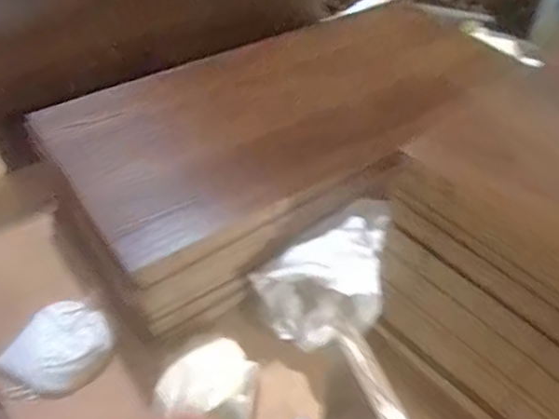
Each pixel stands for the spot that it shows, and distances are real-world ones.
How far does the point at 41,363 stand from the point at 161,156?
296 millimetres

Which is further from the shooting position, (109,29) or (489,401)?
(109,29)

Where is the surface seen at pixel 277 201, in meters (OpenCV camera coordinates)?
(-0.002, -0.009, 0.638)

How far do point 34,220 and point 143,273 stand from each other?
377 millimetres

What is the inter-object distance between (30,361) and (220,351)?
0.792 feet

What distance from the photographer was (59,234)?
0.839 m

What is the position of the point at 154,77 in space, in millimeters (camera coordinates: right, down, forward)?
(-190, -200, 812)

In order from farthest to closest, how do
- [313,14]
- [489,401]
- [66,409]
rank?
[313,14], [66,409], [489,401]

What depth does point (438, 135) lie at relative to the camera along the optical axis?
0.472m

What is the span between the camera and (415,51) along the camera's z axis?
875 mm

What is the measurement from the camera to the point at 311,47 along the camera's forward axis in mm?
851

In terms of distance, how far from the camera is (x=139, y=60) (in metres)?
1.065

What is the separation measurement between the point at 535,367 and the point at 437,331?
102mm

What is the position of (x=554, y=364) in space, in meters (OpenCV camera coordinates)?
(0.243, 0.137, 0.446)

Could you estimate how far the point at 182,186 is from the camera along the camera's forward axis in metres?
0.647

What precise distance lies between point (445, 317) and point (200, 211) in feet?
0.976

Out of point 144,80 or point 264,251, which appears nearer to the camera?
point 264,251

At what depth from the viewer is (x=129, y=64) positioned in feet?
3.562

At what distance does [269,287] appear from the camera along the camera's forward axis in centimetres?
66.4

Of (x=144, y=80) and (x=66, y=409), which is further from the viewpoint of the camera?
(x=144, y=80)

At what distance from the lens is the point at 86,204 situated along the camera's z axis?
0.613m

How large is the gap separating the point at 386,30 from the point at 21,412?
803mm

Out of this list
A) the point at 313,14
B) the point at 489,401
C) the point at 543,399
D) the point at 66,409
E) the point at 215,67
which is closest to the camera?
the point at 543,399
